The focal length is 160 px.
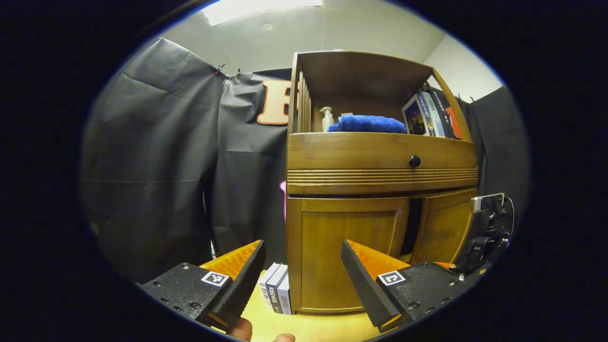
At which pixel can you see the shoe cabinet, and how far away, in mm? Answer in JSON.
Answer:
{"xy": [380, 156], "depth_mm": 281}

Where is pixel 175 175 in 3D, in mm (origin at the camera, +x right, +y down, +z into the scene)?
(-426, 11, 365)

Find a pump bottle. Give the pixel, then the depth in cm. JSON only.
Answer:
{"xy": [327, 118], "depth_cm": 53.3}

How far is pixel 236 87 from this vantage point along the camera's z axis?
2.267 feet

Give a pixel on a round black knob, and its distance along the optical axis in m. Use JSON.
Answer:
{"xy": [414, 161], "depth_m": 0.254}

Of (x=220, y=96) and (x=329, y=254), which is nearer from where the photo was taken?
(x=329, y=254)

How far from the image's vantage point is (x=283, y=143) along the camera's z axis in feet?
2.243

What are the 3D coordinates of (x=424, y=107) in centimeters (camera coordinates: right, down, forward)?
(44.0, -27.0, 37.6)

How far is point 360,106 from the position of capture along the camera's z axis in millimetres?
657

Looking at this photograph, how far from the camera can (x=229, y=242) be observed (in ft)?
1.774

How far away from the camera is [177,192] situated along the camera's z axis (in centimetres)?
36.6

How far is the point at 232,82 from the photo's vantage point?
0.691 metres

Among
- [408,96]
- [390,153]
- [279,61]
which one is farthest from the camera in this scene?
[279,61]

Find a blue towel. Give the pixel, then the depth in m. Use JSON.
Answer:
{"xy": [368, 124], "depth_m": 0.313}

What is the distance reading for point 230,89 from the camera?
26.68 inches

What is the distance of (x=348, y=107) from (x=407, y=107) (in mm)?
296

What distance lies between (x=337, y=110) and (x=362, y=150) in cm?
50.1

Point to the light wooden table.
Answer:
(313, 327)

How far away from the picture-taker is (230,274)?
0.237 ft

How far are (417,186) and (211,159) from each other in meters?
0.674

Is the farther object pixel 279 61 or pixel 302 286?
pixel 279 61

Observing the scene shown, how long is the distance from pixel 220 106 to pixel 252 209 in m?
0.590
